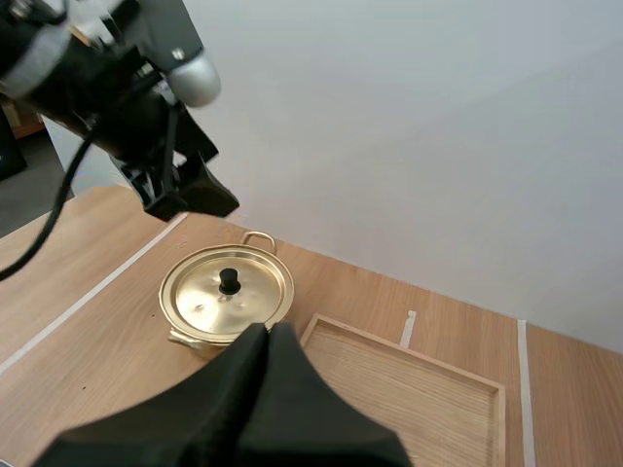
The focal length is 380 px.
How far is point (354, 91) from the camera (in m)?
0.481
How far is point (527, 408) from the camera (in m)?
0.470
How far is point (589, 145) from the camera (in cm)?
41.5
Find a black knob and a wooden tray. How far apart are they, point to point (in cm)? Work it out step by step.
Black knob: pixel (230, 286), depth: about 47.4 cm
Wooden tray: pixel (444, 411), depth: about 45.2 cm
Gap across the image: about 30.0 cm
Depth gap = 47.4 - 45.2 = 2.2 cm
Total distance = sqrt(gap across the image^2 + depth gap^2) = sqrt(30.0^2 + 2.2^2) = 30.1 cm
